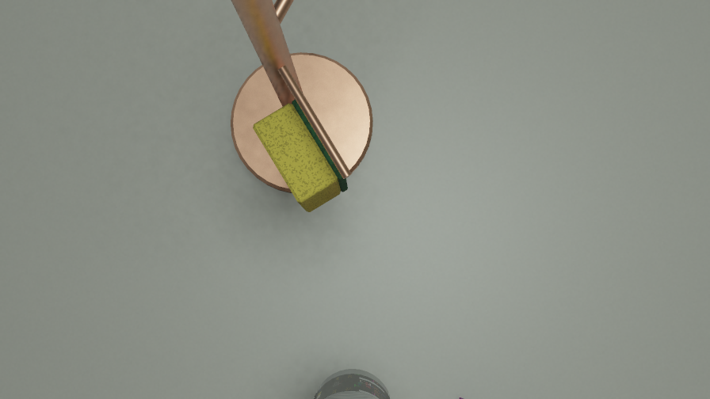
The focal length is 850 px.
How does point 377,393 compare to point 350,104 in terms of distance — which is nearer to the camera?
point 377,393

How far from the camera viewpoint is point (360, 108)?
815 mm

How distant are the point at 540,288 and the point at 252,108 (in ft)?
1.073

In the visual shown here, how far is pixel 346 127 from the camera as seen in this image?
81.3cm

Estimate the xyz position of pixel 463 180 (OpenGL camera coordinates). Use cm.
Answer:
(10.6, 1.9, -82.2)

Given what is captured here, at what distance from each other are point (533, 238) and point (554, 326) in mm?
86

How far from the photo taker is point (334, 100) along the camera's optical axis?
0.816m

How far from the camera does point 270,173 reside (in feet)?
2.658

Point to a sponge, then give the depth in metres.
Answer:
(300,157), 0.591 metres

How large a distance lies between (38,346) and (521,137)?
0.507 meters

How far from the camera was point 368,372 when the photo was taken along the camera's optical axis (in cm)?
80.7

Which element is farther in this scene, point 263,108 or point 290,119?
point 263,108

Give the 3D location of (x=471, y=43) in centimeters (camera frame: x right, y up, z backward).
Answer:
(11.4, 15.3, -83.4)

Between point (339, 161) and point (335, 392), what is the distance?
20.6cm

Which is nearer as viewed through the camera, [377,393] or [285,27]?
[377,393]

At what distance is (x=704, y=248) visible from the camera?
0.814m

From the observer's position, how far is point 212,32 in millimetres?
837

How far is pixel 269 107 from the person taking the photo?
81.6cm
